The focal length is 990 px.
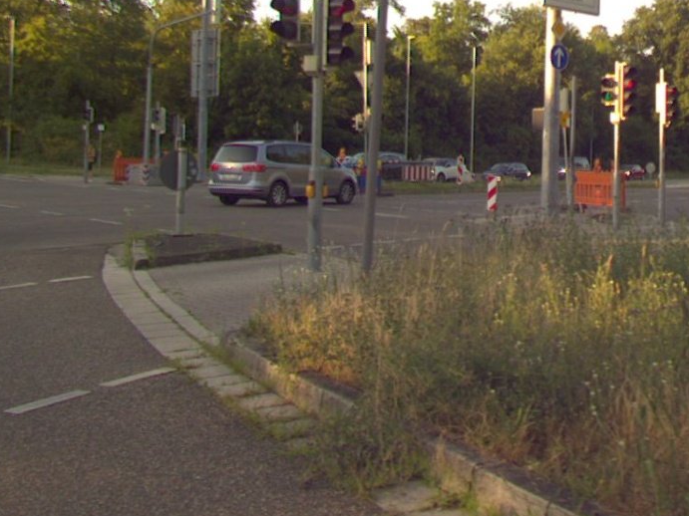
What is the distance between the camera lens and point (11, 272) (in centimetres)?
1230

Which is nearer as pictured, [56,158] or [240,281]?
[240,281]

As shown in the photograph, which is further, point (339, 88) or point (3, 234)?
point (339, 88)

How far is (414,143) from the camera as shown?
2947 inches

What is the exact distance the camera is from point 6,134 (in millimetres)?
74441

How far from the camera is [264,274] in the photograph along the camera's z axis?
11.7 meters

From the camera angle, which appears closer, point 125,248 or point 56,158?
point 125,248

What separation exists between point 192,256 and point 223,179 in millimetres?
12657

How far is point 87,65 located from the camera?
8027 centimetres

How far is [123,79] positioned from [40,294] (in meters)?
73.7

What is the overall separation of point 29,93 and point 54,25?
1057 centimetres

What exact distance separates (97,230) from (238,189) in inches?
297

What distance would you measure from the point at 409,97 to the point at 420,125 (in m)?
3.01

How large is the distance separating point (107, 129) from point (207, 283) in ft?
204

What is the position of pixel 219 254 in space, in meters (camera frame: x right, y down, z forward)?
(-1.52, -0.08, 13.35)

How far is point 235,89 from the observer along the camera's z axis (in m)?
66.6

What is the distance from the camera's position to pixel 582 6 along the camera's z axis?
21.5 metres

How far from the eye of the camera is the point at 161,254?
1289 cm

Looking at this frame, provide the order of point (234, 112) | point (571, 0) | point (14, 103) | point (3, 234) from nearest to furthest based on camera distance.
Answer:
point (3, 234), point (571, 0), point (234, 112), point (14, 103)

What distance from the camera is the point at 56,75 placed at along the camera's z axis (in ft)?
242

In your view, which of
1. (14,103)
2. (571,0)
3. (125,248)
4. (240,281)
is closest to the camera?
(240,281)

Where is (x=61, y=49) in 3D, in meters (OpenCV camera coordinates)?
(-21.64, -16.04, 81.79)

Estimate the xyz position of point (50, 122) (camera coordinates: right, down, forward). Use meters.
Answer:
(-19.38, -9.12, 71.32)
